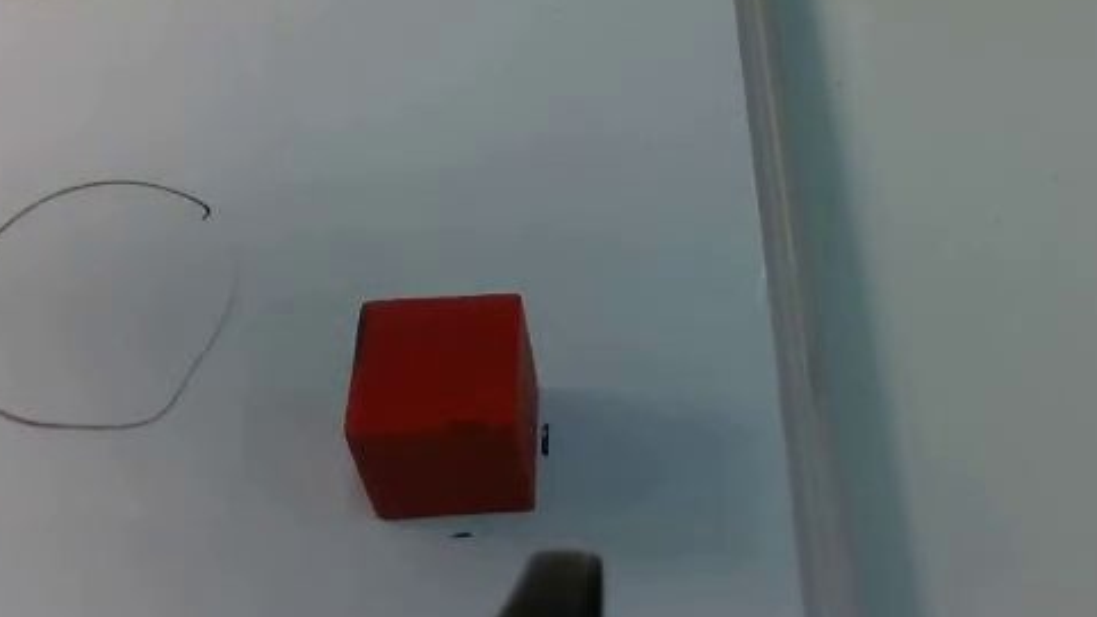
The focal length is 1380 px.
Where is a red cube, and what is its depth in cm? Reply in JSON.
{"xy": [444, 399], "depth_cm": 40.0}
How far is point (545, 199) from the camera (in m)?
0.52
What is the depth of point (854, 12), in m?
0.59
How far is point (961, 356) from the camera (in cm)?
47.0
